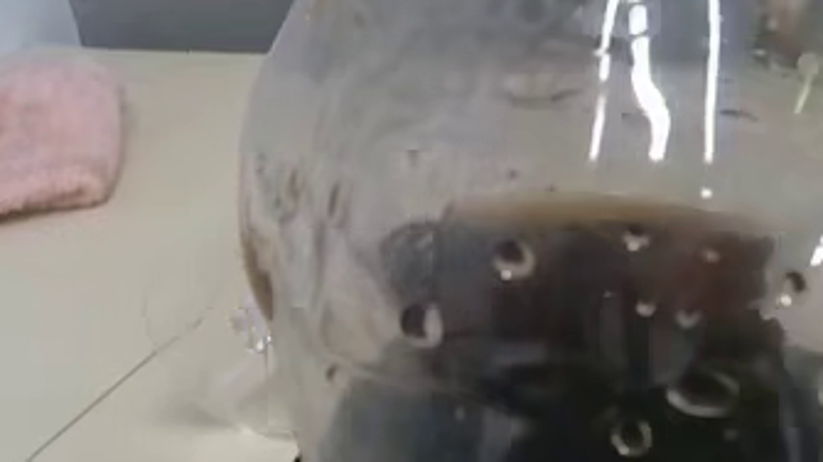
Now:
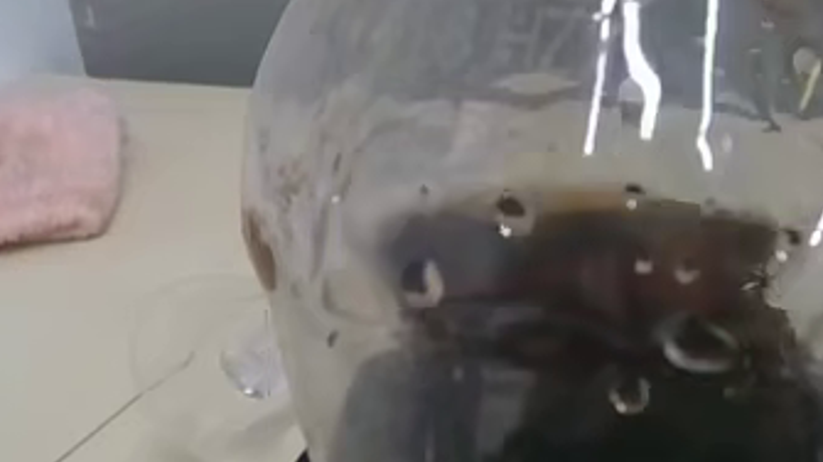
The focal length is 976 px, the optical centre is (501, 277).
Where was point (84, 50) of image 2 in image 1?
[77, 12]
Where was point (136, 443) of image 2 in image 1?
[150, 403]
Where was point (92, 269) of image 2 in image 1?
[97, 235]
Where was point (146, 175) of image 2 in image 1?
[147, 142]
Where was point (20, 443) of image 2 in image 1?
[36, 406]
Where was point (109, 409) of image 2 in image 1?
[122, 371]
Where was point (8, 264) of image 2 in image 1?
[14, 232]
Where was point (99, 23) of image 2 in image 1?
out of view
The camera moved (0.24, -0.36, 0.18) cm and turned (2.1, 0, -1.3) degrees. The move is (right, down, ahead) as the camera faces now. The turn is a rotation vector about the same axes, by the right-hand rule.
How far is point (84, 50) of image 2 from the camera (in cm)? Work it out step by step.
In image 1: (77, 12)
Lens distortion: small
Corrected for the turn = (77, 12) rotated by (-2.1, 0, 1.3) degrees = (87, 41)
Shift in y = 41 - 50 = -9 px, too small to triangulate
Estimated depth ~ 79.8 cm
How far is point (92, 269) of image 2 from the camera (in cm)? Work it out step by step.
In image 1: (97, 235)
Lens distortion: small
Corrected for the turn = (97, 235) rotated by (-2.1, 0, 1.3) degrees = (98, 262)
Shift in y = 262 - 269 = -7 px, too small to triangulate
Estimated depth ~ 42.2 cm
